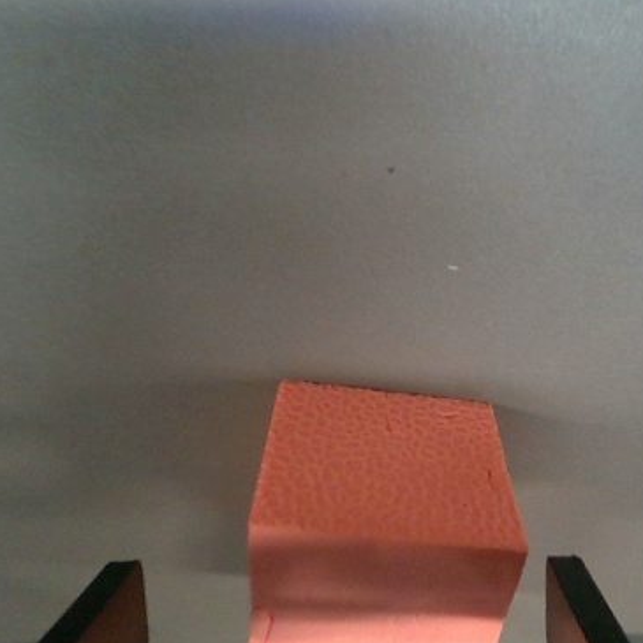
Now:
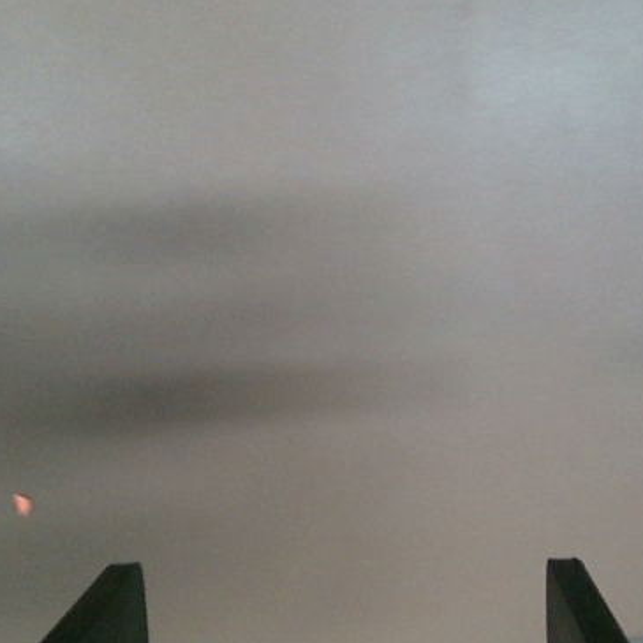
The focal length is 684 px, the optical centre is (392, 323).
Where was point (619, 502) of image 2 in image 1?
[580, 507]
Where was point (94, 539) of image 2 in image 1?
out of view
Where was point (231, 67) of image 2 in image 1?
out of view
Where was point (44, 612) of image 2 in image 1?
out of view
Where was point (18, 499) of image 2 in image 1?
out of view
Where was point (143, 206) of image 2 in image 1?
out of view
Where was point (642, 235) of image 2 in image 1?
out of view
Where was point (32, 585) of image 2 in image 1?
out of view
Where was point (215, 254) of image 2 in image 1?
out of view
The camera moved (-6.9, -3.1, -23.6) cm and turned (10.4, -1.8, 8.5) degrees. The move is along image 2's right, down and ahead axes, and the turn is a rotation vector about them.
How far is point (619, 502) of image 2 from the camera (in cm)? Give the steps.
Same point in image 1: (580, 507)
Lens distortion: small
Without the rotation = (580, 507) rotated by (-10.4, 1.8, -8.5) degrees = (653, 616)
Shift in y = 616 - 502 = 114 px
Pixels from centre = 616 - 323 = 293 px
Depth = (focal length · move down - pixels from centre · move ahead) / shift = (684 · (-3.1) - 293 · (-23.6)) / 114 = (-2120.4 - (-6914.8)) / 114 = 4794.4 / 114 = 42.1 cm
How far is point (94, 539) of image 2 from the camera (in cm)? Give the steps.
Same point in image 1: out of view, so can't triangulate
Depth by eye ≈ 42.9 cm
